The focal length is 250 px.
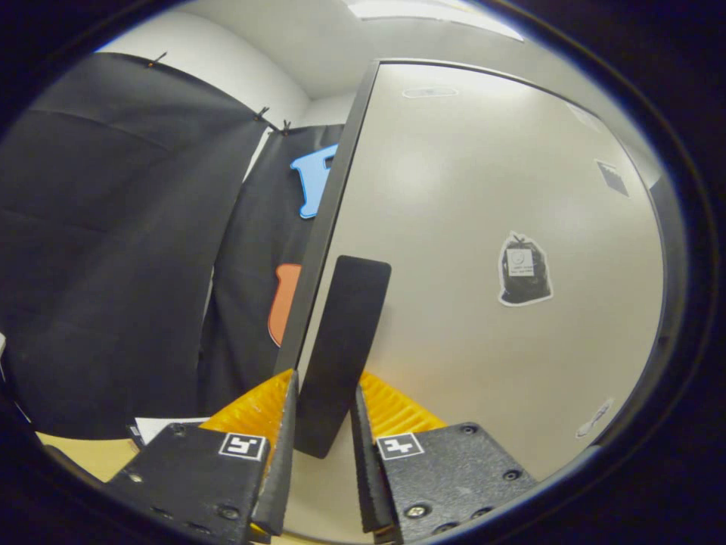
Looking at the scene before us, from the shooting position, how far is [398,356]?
139mm

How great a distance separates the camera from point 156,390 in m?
0.481

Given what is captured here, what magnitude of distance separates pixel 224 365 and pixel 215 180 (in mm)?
789

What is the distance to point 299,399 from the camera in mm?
118

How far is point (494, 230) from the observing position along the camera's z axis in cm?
14.3

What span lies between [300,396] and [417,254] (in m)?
0.120

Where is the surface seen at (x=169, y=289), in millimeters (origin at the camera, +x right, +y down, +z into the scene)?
(-613, 60, 594)

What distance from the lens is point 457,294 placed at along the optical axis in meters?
0.141

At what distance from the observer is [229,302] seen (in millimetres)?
727

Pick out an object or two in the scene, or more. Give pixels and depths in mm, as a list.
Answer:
- cabinet door (478,250): 143 mm

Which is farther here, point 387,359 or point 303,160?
point 303,160

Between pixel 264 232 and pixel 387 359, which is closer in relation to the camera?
pixel 387 359

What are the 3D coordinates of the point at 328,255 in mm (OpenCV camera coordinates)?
(-23, -13, 163)

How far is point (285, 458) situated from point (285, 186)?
3.131 feet

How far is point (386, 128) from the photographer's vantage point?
0.180 m

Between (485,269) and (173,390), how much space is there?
94.1cm

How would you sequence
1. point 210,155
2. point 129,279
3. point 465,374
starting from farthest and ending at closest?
point 210,155 → point 129,279 → point 465,374

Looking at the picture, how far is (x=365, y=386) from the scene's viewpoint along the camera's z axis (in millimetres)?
113
